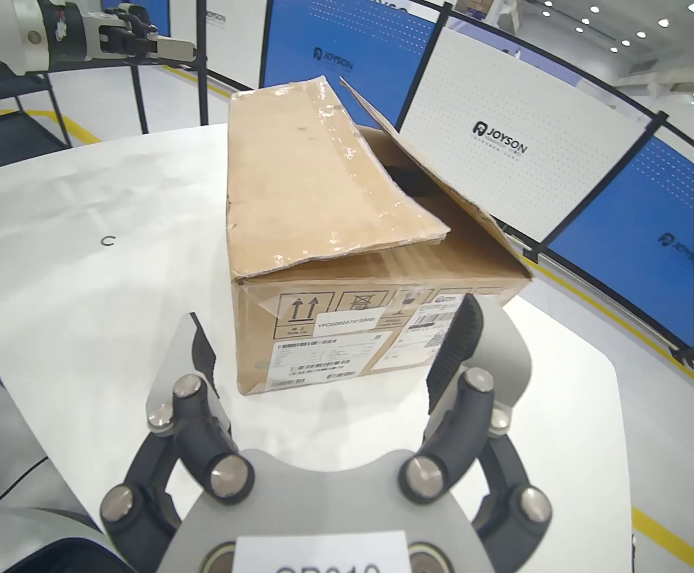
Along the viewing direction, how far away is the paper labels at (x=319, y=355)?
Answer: 23.0 cm
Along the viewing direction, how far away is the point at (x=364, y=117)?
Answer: 223.7 cm
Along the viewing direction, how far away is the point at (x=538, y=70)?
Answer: 149.9 cm
